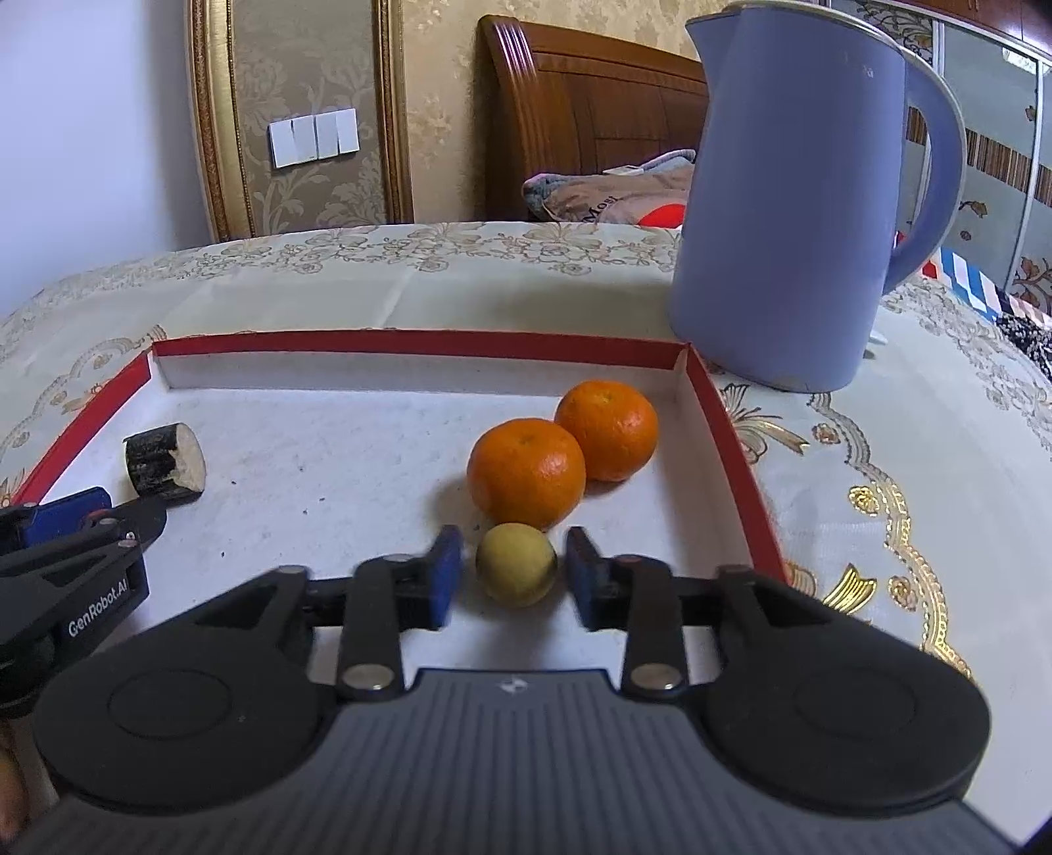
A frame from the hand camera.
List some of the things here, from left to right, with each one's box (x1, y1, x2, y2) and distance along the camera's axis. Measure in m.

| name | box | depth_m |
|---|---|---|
| white tray with red rim | [16, 330, 783, 685] | 0.221 |
| black and white cylinder | [124, 423, 206, 502] | 0.172 |
| white light switch | [269, 120, 299, 168] | 0.738 |
| white light switch | [291, 116, 318, 163] | 0.746 |
| white light switch | [314, 112, 339, 159] | 0.763 |
| white light switch | [335, 109, 360, 154] | 0.792 |
| brown wooden bed headboard | [479, 15, 709, 220] | 1.037 |
| folded clothes pile | [522, 149, 695, 228] | 0.979 |
| blue plastic pitcher | [669, 0, 965, 392] | 0.236 |

